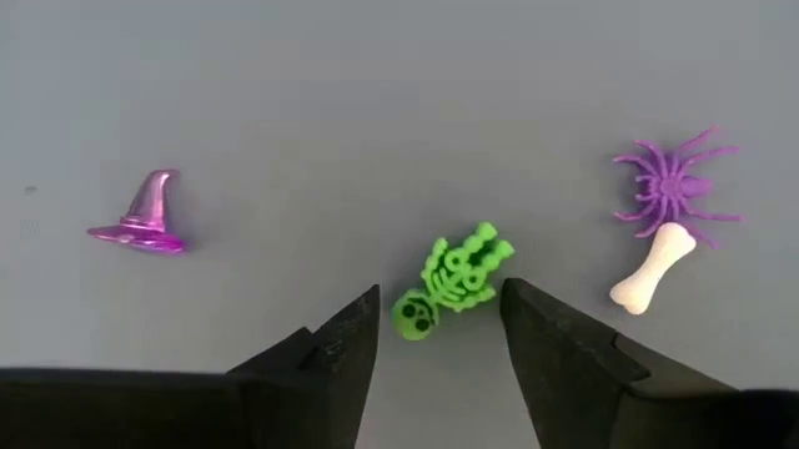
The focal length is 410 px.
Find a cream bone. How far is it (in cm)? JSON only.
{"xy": [649, 267], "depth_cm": 10.1}
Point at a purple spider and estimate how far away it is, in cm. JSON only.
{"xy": [674, 187], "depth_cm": 10.2}
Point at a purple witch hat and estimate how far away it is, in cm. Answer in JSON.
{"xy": [141, 221], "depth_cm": 10.9}
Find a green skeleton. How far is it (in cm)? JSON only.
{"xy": [450, 281], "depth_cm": 9.7}
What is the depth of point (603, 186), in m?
0.106
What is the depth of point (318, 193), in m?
0.109
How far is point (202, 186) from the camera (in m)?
0.110
